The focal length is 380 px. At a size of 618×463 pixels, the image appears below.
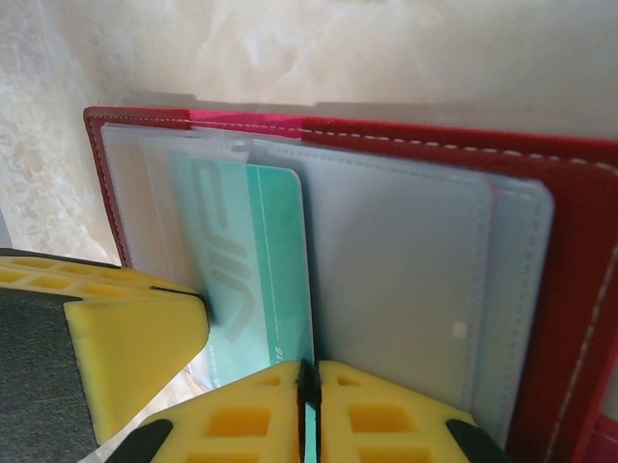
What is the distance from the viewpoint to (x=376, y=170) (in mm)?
67

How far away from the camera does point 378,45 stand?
2.59 inches

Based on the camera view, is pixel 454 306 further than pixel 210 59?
No

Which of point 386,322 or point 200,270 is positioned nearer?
point 386,322

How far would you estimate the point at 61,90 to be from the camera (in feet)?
0.58

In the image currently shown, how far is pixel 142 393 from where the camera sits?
97 mm

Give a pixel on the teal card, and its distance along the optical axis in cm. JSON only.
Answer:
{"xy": [256, 260], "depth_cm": 9.4}

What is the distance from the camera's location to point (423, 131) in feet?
0.21

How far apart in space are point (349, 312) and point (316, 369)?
1.9 cm

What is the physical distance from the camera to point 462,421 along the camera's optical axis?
64 mm

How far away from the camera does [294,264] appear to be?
85 millimetres

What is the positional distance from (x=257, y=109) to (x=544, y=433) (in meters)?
0.09

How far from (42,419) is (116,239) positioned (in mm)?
95

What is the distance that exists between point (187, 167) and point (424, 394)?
8.1 cm

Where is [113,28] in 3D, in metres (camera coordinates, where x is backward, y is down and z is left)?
(-0.127, -0.070, 0.066)

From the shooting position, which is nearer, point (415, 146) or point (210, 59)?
point (415, 146)

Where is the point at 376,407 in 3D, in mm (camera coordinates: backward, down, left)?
(-71, 32, -12)

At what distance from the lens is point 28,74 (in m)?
0.20
